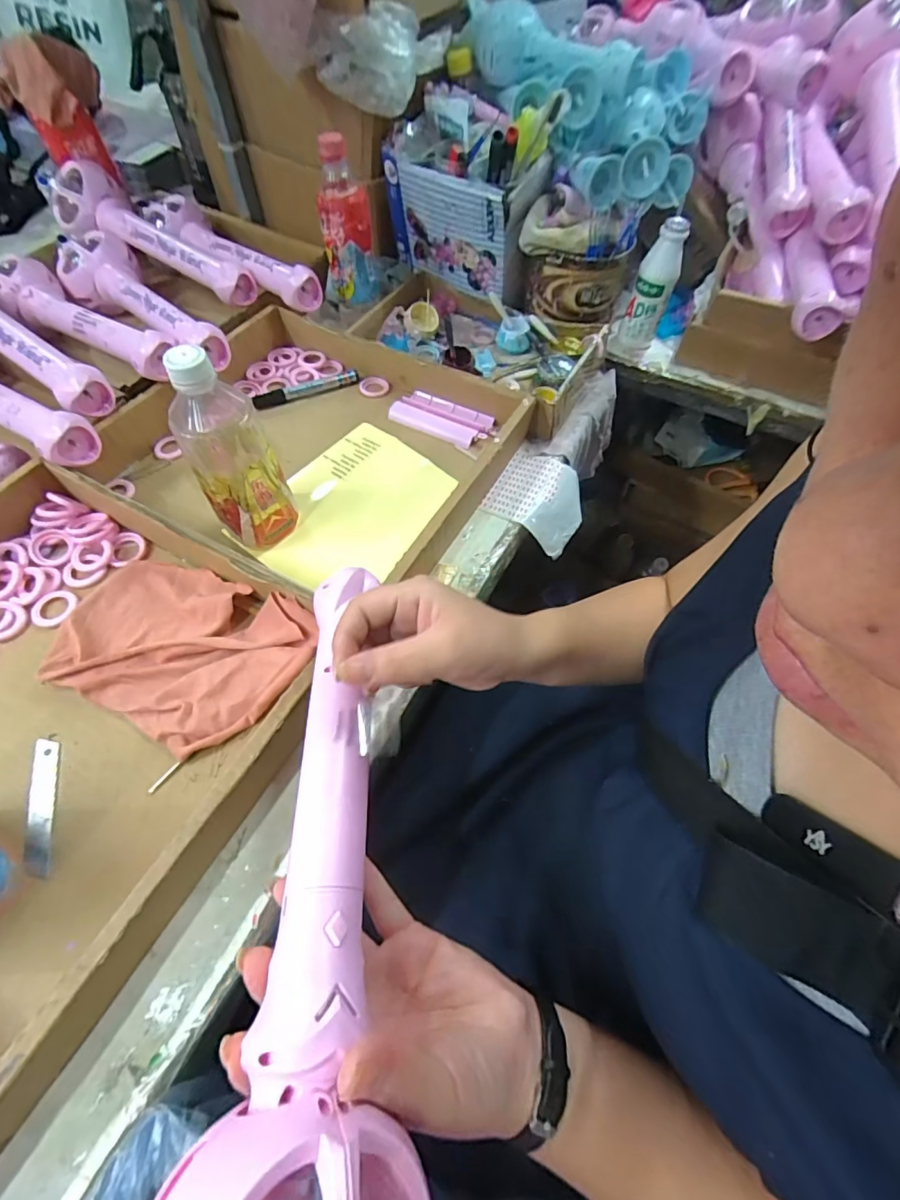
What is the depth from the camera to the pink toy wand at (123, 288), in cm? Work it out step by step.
Opposite edges: (56, 262), (230, 349)
Physical size across the line of sight ≈ 24.5 cm
Size in the image = √((230 − 56)² + (349 − 262)²) = 195 px
Focal length ≈ 490 px
Depth = focal length × physical size ÷ size in the image = 490 × 24.5 ÷ 195 = 61.6 cm
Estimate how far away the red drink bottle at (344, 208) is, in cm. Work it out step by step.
Opposite edges: (335, 132), (355, 305)
Physical size across the line of sight ≈ 21.8 cm
Size in the image = √((355 − 335)² + (305 − 132)²) = 174 px
Depth = focal length × physical size ÷ size in the image = 490 × 21.8 ÷ 174 = 61.4 cm
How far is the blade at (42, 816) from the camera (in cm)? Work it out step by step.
Opposite edges: (48, 738), (34, 875)
Physical size across the line of sight ≈ 10.2 cm
Size in the image = √((48 − 34)² + (875 − 738)²) = 138 px
Depth = focal length × physical size ÷ size in the image = 490 × 10.2 ÷ 138 = 36.2 cm
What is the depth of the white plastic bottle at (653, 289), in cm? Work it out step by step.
Opposite edges: (685, 218), (620, 358)
Physical size across the line of sight ≈ 20.4 cm
Size in the image = √((685 − 620)² + (358 − 218)²) = 154 px
Depth = focal length × physical size ÷ size in the image = 490 × 20.4 ÷ 154 = 64.9 cm
